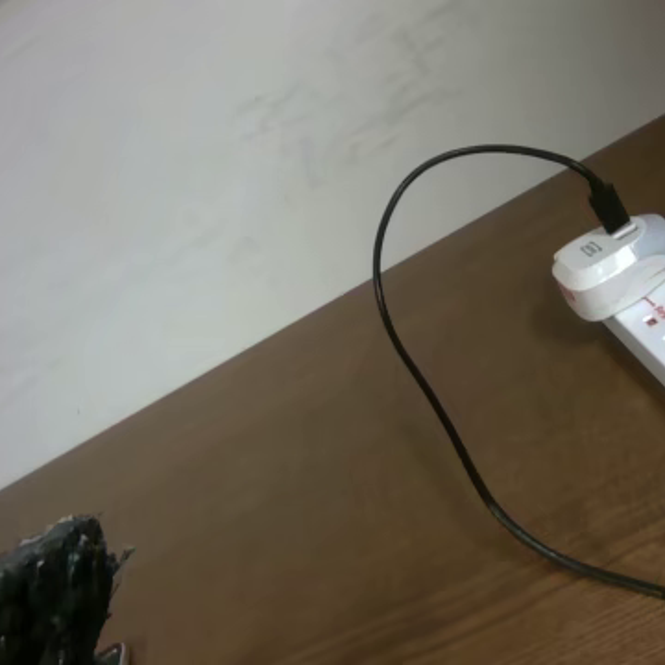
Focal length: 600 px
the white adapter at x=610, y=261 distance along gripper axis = 26.5 cm.
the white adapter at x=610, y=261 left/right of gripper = Right.
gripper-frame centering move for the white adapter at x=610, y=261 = Right: 12.3 cm; down: 3.8 cm.
